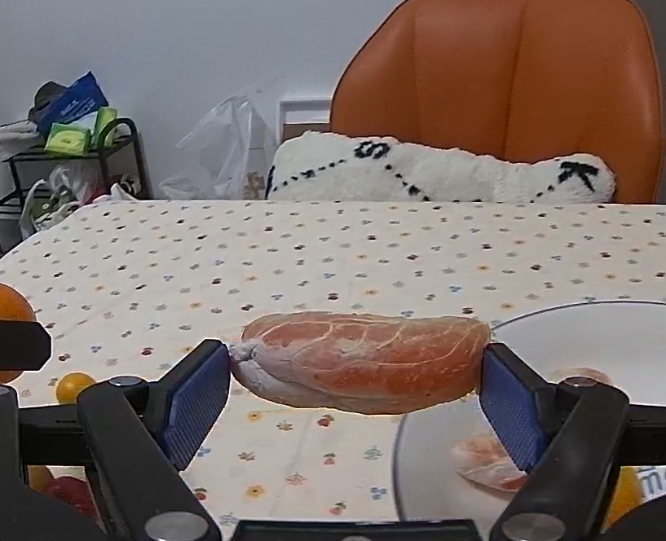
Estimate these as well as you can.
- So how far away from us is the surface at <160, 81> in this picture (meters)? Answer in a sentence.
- The surface at <160, 81> is at a depth of 1.81 m.
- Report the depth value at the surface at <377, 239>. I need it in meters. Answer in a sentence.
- Along the camera's viewing axis, the surface at <377, 239> is 0.46 m out.
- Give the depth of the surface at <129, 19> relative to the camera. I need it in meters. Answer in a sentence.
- In this image, the depth of the surface at <129, 19> is roughly 1.73 m.
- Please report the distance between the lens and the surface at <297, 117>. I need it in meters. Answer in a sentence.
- From the look of it, the surface at <297, 117> is 1.73 m from the camera.
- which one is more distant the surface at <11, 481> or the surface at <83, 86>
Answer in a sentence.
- Between the surface at <11, 481> and the surface at <83, 86>, the greater distance from the camera belongs to the surface at <83, 86>.
